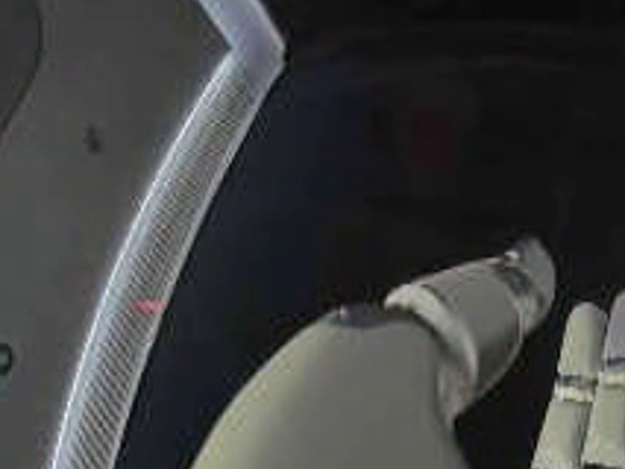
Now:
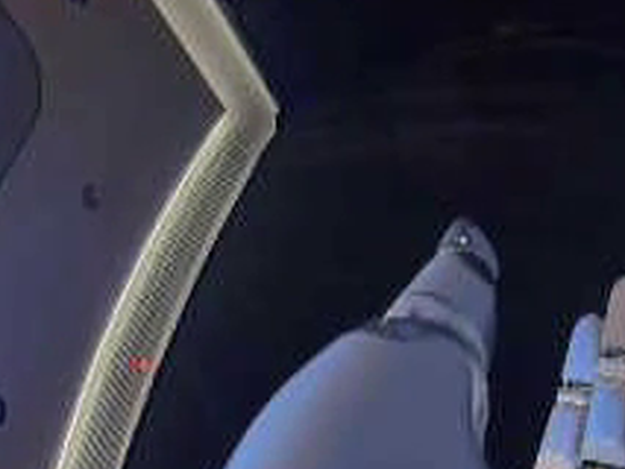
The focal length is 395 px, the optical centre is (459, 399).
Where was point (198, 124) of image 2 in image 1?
[202, 63]
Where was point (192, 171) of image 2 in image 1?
[196, 112]
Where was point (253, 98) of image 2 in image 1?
[259, 35]
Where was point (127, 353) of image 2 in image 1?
[132, 295]
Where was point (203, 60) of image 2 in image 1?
[207, 0]
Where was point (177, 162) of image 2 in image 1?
[181, 104]
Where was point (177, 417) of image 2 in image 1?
[183, 359]
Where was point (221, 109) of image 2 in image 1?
[226, 48]
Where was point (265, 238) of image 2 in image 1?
[271, 177]
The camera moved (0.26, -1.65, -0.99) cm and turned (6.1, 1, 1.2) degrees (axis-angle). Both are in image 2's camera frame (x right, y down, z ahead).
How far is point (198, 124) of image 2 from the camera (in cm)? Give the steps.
Same point in image 1: (202, 63)
Lens distortion: too large to triangulate
Depth by eye ≈ 133.0 cm
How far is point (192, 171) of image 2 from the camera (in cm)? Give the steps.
Same point in image 1: (196, 112)
Lens distortion: too large to triangulate
Depth by eye ≈ 133.0 cm
